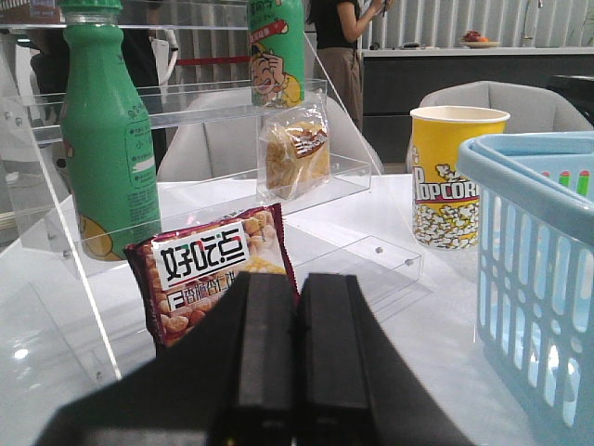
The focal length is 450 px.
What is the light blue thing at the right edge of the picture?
A plastic basket
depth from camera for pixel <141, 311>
48.6 cm
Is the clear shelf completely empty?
No, there are items on the clear shelf.
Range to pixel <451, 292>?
51.6 cm
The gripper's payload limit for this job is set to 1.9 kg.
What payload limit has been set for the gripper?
The payload limit is set to 1.9 kg.
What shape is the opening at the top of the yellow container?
Its opening is round.
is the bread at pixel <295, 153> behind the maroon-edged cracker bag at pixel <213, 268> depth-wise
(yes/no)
Yes
